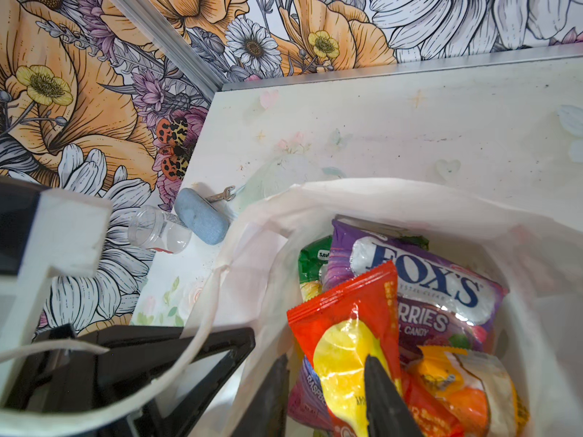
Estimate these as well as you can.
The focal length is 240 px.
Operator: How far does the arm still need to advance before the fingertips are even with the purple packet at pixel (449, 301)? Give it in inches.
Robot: 2.2 in.
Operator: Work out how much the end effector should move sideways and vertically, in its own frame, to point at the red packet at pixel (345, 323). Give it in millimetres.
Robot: Right 14 mm, then down 25 mm.
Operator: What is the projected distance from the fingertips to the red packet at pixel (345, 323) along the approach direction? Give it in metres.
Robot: 0.047 m.
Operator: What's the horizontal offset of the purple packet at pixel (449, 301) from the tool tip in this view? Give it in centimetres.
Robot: Right 8.0 cm.
